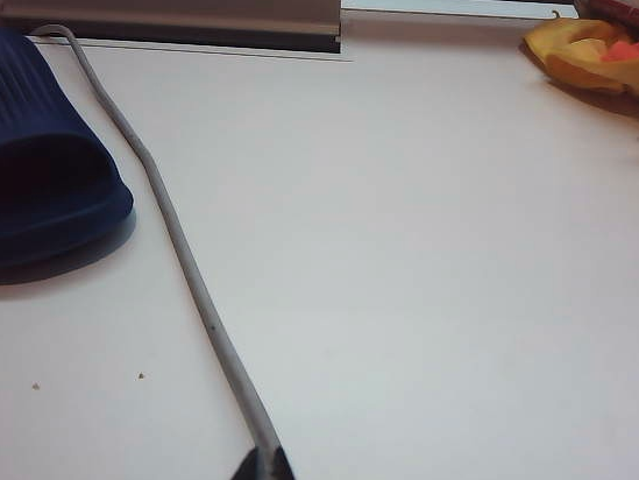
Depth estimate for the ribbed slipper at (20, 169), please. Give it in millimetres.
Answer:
292
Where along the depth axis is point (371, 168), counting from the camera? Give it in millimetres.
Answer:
368
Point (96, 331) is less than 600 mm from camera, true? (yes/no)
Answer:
Yes.
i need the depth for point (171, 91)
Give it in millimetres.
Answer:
444
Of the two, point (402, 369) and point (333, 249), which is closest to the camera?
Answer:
point (402, 369)
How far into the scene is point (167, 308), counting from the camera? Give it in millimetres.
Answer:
259
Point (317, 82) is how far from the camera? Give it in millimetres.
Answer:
475
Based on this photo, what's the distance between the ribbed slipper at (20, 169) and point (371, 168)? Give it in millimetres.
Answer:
215
